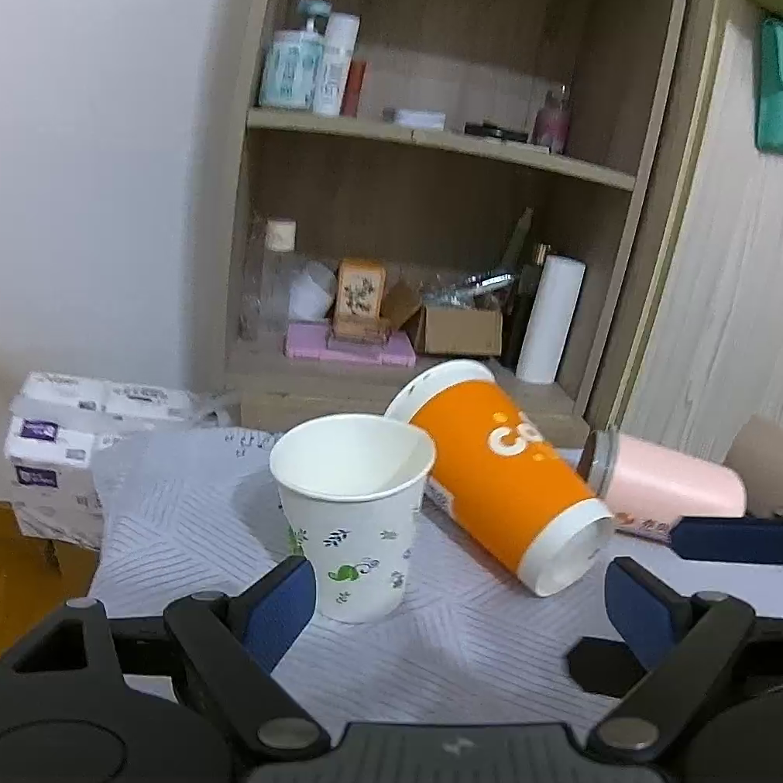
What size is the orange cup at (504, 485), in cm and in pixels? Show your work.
True span: about 15.2 cm
Edges: (413, 380), (582, 575)
Span in the image = sqrt((582 - 413)^2 + (575 - 380)^2) = 258 px
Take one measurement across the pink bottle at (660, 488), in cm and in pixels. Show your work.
True span: about 6.0 cm
Edges: (645, 536), (674, 450)
Span in the image = sqrt((674 - 645)^2 + (536 - 450)^2) = 91 px
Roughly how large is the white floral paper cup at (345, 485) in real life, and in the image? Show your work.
True span: about 9.7 cm
Edges: (317, 611), (362, 414)
Span in the image = sqrt((362 - 317)^2 + (611 - 414)^2) = 202 px
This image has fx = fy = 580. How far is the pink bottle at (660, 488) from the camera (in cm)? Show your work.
Distance = focal length * true span / span in the image = 580 * 6.0 / 91 = 38.2 cm
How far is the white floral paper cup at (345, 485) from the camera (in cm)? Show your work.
Distance = focal length * true span / span in the image = 580 * 9.7 / 202 = 27.9 cm
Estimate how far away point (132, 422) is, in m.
0.75
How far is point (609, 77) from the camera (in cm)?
68.3
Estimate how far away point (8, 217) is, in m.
0.74
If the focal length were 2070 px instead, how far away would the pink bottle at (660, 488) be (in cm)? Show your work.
Distance = focal length * true span / span in the image = 2070 * 6.0 / 91 = 136.5 cm
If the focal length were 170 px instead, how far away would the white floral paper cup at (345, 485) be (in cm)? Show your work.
Distance = focal length * true span / span in the image = 170 * 9.7 / 202 = 8.2 cm
